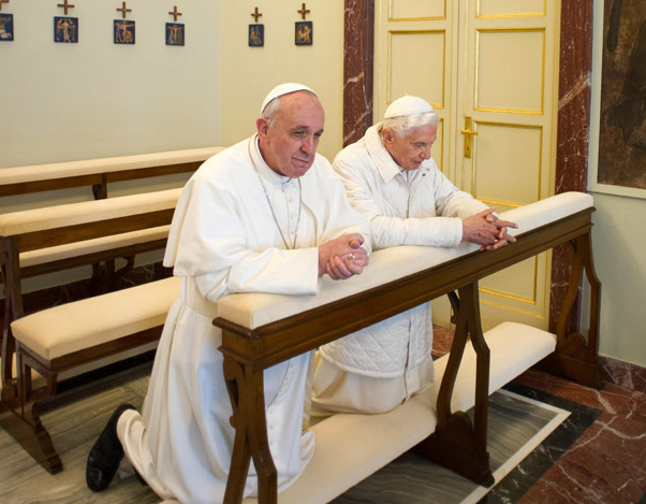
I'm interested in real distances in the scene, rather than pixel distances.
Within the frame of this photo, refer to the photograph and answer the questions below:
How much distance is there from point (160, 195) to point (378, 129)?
1405 millimetres

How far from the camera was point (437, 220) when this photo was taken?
3320mm

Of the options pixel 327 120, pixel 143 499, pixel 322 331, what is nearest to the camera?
pixel 322 331

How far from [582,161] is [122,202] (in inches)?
101

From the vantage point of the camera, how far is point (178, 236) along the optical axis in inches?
116

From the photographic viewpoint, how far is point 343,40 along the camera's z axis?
557 cm

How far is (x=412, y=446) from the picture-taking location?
11.4 ft

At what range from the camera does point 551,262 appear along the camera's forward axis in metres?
4.79

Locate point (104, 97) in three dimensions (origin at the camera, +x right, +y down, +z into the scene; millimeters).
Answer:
(-1658, -1173, 5956)

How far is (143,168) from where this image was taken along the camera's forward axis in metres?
5.90

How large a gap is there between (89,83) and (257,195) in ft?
11.3

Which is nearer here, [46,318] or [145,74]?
[46,318]

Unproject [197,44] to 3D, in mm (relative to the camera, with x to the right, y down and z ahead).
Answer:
(-1028, -1704, 6460)

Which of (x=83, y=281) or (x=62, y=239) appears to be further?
(x=83, y=281)

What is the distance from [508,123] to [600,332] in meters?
1.36

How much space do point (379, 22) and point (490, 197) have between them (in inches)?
57.6

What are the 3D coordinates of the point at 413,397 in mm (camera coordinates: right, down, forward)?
(421, 673, 3656)

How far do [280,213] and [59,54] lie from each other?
3.38m

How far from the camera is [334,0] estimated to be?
5666 millimetres

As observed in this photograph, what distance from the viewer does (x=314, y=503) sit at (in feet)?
9.55

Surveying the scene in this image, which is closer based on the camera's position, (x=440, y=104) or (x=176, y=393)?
(x=176, y=393)

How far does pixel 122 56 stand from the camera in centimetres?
601

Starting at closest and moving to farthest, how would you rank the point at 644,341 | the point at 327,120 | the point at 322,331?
the point at 322,331
the point at 644,341
the point at 327,120
